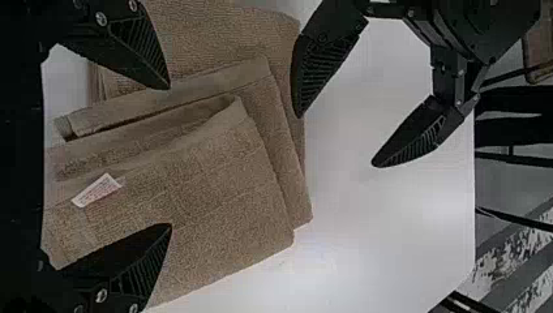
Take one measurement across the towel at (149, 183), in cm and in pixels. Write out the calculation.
True size ~ 14.0 cm
Edge pixels: (130, 124), (186, 292)
Apparent size = sqrt((186 - 130)**2 + (292 - 124)**2) = 177 px
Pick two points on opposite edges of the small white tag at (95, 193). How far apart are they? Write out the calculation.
True size ~ 2.9 cm
Edge pixels: (78, 207), (114, 179)
Apparent size = sqrt((114 - 78)**2 + (207 - 179)**2) = 46 px
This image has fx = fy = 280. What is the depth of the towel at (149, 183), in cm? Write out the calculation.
Depth = focal length * true size / apparent size = 280 * 14.0 / 177 = 22.1 cm
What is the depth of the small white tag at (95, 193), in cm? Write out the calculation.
Depth = focal length * true size / apparent size = 280 * 2.9 / 46 = 17.7 cm
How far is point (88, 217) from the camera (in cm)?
19.6
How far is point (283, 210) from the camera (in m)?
0.256
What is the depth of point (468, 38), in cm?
18.8
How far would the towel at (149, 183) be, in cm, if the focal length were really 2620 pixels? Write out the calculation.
Depth = focal length * true size / apparent size = 2620 * 14.0 / 177 = 207.2 cm
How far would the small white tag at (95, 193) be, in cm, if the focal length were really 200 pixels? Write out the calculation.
Depth = focal length * true size / apparent size = 200 * 2.9 / 46 = 12.6 cm
